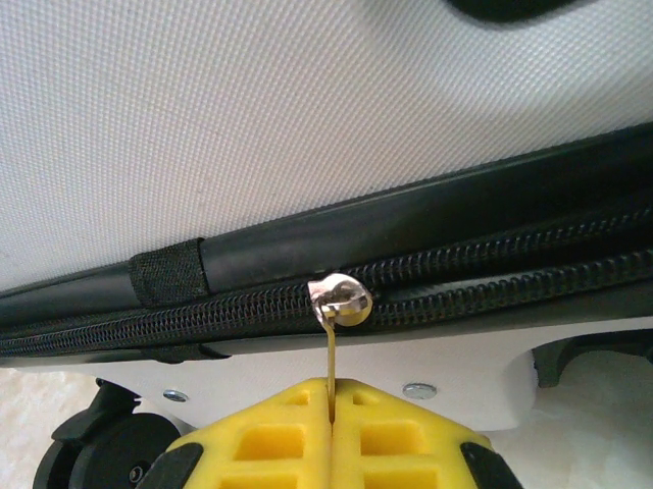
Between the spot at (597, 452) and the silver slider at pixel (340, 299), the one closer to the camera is the silver slider at pixel (340, 299).
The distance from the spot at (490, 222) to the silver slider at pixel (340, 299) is 31 millimetres.
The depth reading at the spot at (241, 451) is 66 millimetres.
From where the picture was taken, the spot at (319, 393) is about 81 millimetres away.
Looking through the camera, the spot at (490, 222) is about 71 millimetres away.
